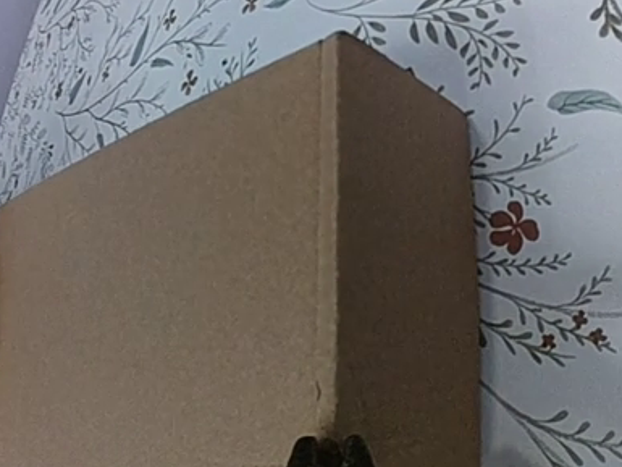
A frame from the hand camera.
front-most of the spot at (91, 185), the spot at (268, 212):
the spot at (268, 212)
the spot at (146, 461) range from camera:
14.1 cm
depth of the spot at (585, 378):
12.1 cm
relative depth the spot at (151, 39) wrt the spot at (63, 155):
-7.9 cm
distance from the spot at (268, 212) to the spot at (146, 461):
8.1 cm
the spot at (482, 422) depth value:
13.9 cm
